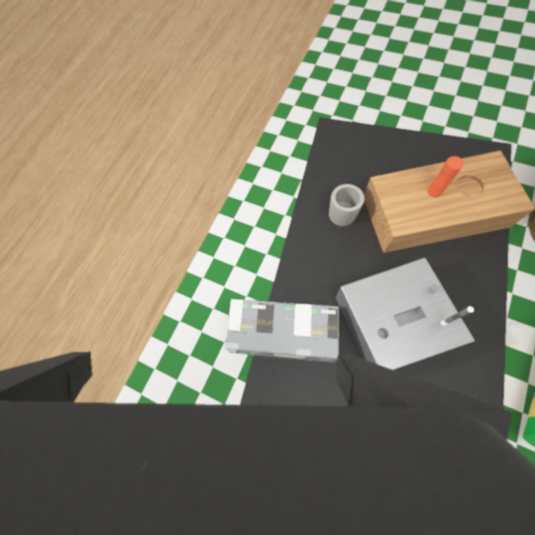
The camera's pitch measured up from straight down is 22°.
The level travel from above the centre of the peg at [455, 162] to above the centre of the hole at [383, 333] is 15 cm.
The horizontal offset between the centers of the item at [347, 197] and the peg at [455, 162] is 8 cm.
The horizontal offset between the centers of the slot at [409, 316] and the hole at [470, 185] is 15 cm.
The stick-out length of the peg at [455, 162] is 4 cm.
